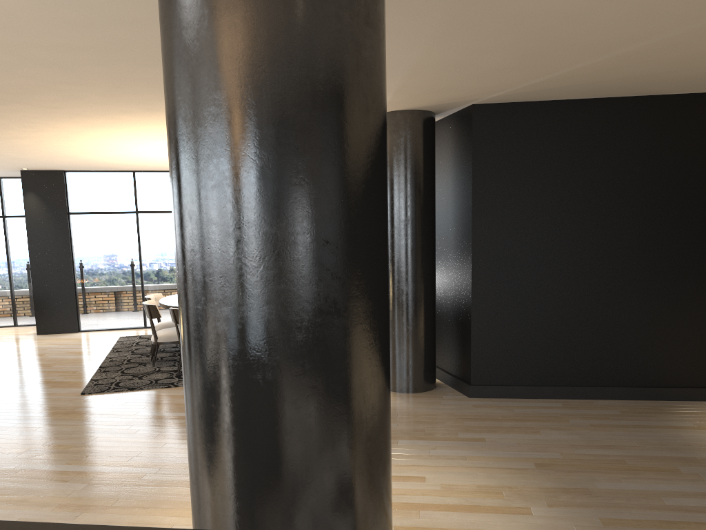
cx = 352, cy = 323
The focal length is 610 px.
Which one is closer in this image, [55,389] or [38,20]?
[38,20]

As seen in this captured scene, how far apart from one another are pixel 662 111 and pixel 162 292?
8.34m

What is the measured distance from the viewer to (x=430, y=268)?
6.02 meters

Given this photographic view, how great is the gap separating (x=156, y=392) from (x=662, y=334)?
197 inches

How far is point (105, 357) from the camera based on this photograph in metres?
8.27

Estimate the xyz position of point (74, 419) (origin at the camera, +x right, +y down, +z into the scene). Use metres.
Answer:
(-2.52, 0.87, 5.50)

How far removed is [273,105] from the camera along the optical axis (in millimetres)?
1983

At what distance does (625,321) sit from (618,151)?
1534mm

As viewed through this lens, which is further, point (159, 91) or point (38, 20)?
point (159, 91)

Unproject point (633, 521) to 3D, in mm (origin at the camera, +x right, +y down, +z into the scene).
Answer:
(1552, 1093, 3362)

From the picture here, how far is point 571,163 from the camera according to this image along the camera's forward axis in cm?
547

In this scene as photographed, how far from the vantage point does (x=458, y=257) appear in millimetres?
5989

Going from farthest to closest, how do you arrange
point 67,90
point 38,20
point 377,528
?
point 67,90, point 38,20, point 377,528

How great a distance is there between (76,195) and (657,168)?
29.2 feet

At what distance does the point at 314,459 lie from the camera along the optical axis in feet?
7.24

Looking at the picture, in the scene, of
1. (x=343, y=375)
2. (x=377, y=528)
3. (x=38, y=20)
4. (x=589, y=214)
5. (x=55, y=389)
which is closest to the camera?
(x=343, y=375)

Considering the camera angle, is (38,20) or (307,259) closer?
(307,259)

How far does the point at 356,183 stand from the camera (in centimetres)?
219

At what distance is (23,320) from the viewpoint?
1145 centimetres

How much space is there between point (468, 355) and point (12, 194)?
9.38m

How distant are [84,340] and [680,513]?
8800 mm

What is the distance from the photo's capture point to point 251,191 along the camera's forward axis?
2002 millimetres

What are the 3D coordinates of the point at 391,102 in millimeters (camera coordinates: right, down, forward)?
(338, -1949, 5375)
